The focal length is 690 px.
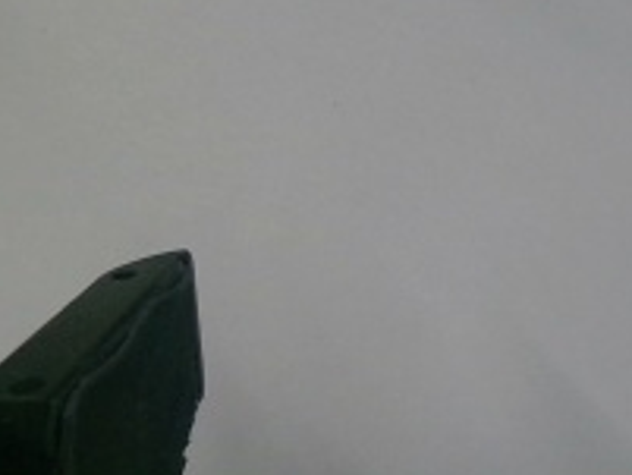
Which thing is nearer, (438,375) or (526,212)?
(438,375)

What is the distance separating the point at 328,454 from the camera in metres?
0.14

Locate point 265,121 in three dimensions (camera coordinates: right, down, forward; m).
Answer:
(-0.015, -0.036, 0.218)

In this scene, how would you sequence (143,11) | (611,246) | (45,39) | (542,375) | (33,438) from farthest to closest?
(143,11) > (45,39) > (611,246) > (542,375) > (33,438)

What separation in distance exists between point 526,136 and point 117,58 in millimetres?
139

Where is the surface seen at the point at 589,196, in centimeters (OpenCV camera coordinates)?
(9.2, -1.4, 22.0)

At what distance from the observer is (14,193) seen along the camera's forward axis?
18.0 centimetres

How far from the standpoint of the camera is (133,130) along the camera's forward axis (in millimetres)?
204

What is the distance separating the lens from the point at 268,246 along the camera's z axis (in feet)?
0.59

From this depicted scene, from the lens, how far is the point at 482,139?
232 millimetres

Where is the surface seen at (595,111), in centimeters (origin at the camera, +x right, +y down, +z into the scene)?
(11.1, -5.0, 26.0)

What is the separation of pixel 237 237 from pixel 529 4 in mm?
215

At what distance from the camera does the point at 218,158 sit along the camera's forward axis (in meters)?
0.20

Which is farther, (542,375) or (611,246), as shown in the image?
(611,246)

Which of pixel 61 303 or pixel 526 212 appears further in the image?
pixel 526 212

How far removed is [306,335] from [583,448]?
0.231 feet

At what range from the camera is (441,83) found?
9.97 inches

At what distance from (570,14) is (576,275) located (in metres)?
0.18

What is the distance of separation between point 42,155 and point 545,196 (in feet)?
0.49

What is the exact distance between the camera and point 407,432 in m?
0.15

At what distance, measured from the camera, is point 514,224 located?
204 millimetres

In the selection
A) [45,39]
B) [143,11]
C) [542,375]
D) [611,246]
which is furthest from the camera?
[143,11]

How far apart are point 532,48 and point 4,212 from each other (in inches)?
8.46
